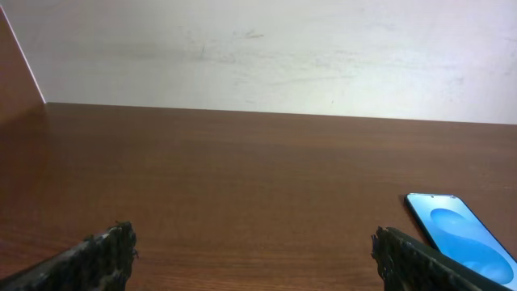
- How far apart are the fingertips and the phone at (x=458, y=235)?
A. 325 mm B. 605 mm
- A. 325 mm
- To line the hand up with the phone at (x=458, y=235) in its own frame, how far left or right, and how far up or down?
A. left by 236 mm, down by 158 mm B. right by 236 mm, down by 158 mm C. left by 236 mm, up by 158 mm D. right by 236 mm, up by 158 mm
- B. right by 236 mm, down by 158 mm
